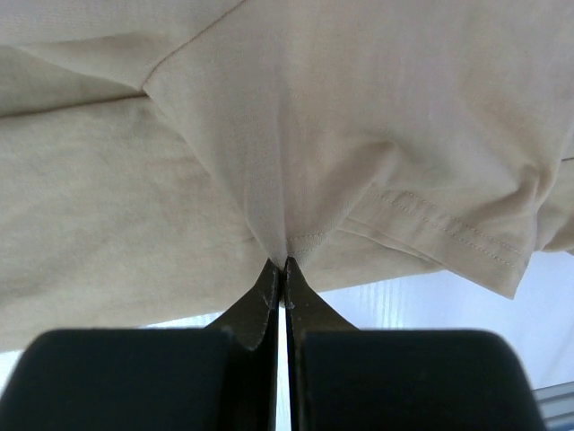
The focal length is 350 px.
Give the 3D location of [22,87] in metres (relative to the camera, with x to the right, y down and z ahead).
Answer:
(-0.097, -0.047, 0.128)

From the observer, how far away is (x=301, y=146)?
0.510ft

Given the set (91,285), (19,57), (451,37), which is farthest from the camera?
(91,285)

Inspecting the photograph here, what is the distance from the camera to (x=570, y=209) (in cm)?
19.2

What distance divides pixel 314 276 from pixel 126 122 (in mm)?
117

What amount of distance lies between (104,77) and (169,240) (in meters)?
0.074

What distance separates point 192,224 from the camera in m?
0.166

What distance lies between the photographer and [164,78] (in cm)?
13.5

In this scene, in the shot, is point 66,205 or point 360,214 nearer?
point 66,205

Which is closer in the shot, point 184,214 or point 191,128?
point 191,128

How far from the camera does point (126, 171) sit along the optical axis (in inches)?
5.87

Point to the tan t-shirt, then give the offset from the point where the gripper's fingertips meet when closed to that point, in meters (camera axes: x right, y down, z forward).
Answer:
[269,108], offset (-0.005, -0.065, -0.004)

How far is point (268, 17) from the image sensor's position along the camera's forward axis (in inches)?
5.17

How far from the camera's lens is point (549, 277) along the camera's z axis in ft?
0.764

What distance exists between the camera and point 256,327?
7.8 centimetres

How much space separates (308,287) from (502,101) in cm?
12.7

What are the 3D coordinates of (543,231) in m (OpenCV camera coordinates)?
(0.141, 0.008, 0.190)

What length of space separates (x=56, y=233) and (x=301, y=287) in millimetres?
116
